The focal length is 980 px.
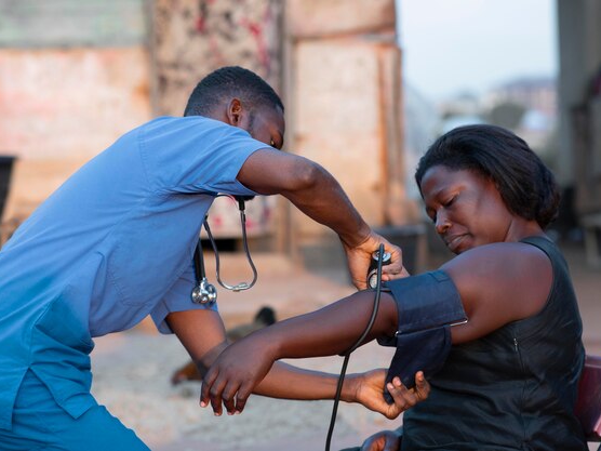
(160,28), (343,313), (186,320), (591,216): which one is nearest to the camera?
(343,313)

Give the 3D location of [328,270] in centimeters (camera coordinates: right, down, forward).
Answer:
(26, 43, 920)

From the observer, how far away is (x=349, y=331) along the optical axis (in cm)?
218

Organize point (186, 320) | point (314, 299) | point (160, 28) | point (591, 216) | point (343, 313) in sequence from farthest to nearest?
1. point (591, 216)
2. point (160, 28)
3. point (314, 299)
4. point (186, 320)
5. point (343, 313)

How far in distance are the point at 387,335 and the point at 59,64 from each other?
23.8 feet

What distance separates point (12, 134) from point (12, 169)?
0.42 meters

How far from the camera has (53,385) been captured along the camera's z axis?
2.19 m

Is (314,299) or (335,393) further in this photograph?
(314,299)

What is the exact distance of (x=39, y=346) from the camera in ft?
7.16

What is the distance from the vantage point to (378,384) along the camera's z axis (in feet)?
8.09

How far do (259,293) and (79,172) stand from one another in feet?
18.4

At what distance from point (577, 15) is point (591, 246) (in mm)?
4908

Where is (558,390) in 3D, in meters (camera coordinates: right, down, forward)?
(0.61, 0.39, 2.33)

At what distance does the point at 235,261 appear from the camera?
8.89m

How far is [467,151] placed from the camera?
7.97 ft

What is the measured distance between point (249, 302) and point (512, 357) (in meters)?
5.37

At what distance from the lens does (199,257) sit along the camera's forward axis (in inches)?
105

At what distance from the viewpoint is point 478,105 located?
48.8 metres

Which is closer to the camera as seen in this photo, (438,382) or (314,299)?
(438,382)

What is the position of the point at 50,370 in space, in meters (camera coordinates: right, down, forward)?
(-0.56, 0.33, 2.20)

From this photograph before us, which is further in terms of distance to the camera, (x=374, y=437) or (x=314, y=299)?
(x=314, y=299)

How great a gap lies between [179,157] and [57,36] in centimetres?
711

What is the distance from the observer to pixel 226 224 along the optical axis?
9.21 metres
